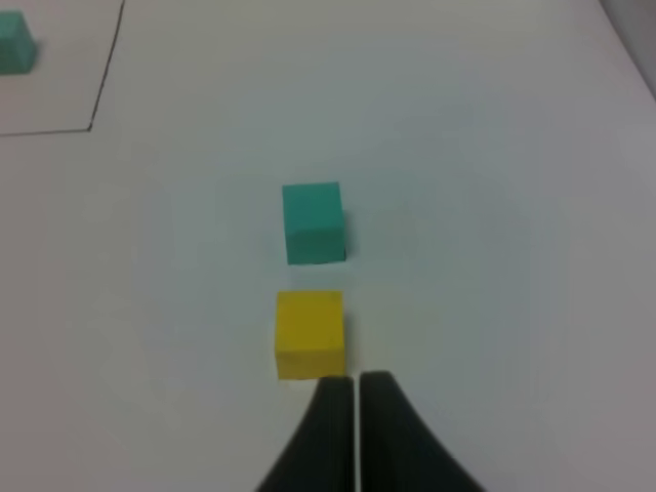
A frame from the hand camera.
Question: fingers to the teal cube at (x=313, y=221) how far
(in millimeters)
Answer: 298 mm

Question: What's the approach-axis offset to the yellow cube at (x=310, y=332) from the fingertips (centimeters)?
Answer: 22 cm

